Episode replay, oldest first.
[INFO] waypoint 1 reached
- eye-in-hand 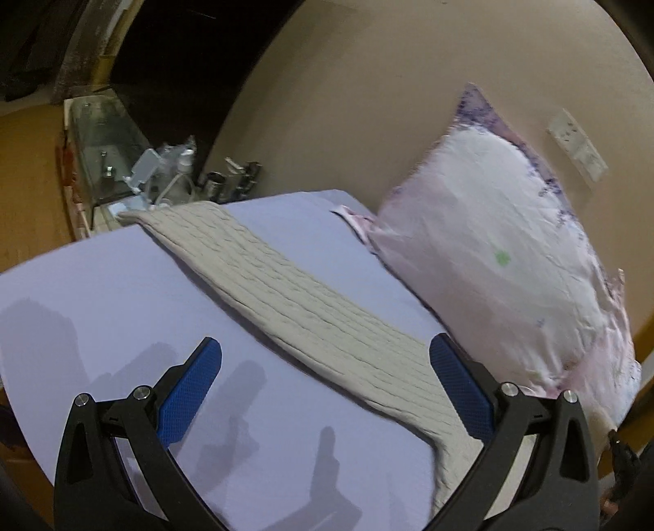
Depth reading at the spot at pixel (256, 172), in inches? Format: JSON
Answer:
{"answer_in": 22.9}
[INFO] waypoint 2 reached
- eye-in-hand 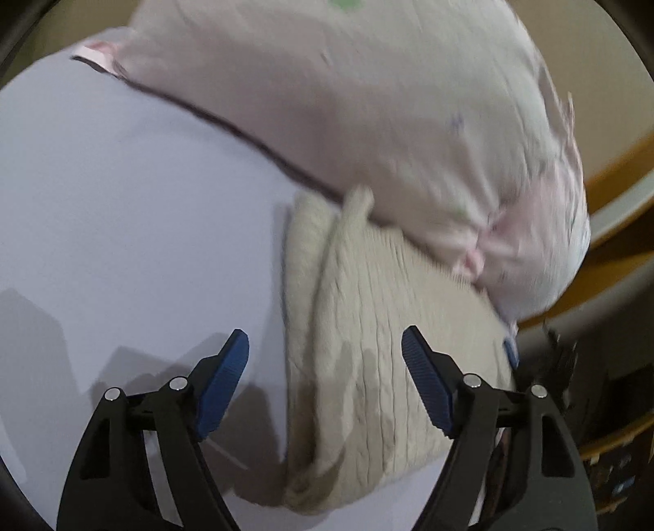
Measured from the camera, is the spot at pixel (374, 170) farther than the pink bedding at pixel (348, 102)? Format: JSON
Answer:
{"answer": true}
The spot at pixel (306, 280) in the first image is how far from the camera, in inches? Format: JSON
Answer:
{"answer_in": 8.6}
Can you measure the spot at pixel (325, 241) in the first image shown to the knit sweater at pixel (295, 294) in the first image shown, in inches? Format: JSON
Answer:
{"answer_in": 4.8}
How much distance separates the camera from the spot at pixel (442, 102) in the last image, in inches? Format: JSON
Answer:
{"answer_in": 6.1}
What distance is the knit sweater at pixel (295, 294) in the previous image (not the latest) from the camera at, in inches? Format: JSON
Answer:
{"answer_in": 7.7}
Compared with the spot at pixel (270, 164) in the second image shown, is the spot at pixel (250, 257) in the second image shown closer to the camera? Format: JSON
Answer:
{"answer": true}
